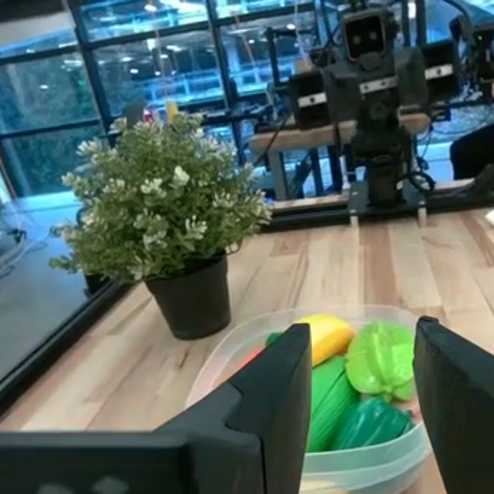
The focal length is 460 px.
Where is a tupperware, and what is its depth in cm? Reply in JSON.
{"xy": [358, 476], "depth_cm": 24.2}
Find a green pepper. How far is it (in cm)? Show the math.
Location: (376, 422)
Edges: (340, 426), (410, 415)
Span in the image = sqrt((410 - 340)^2 + (426 - 415)^2) = 71 px
Real span: about 4.2 cm
Depth = focal length * real span / span in the image = 460 * 4.2 / 71 = 27.2 cm
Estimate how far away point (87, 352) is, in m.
0.487
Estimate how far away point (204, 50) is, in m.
3.674
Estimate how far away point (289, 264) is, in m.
0.635
